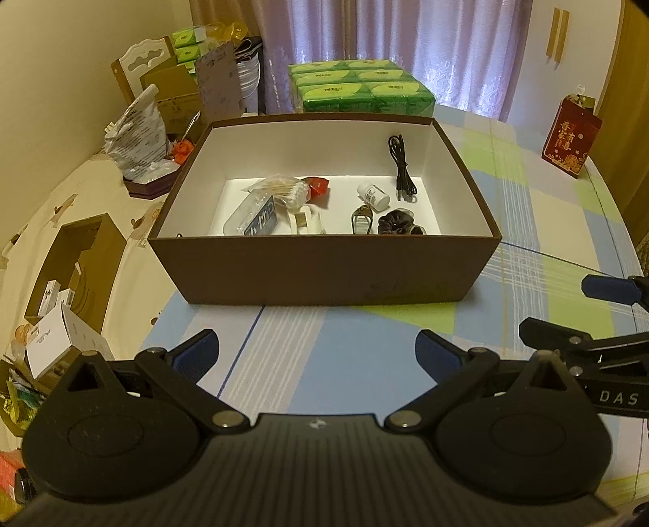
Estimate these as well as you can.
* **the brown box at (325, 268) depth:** 0.29 metres
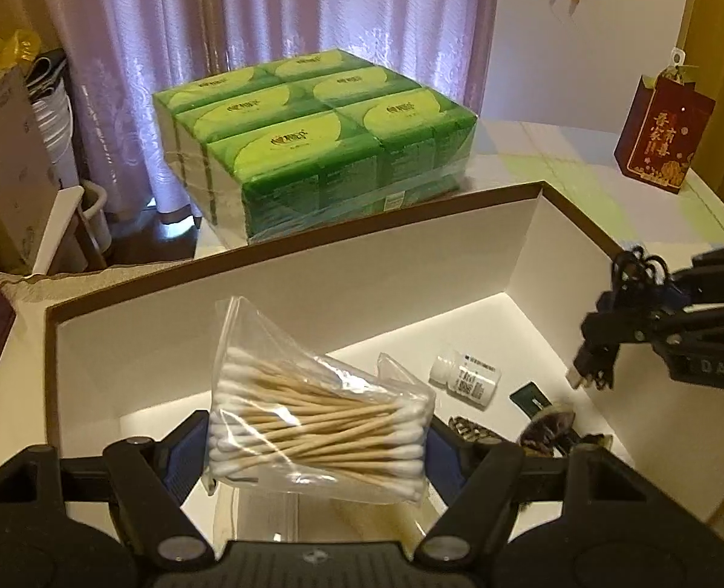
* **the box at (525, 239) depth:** 0.35 metres
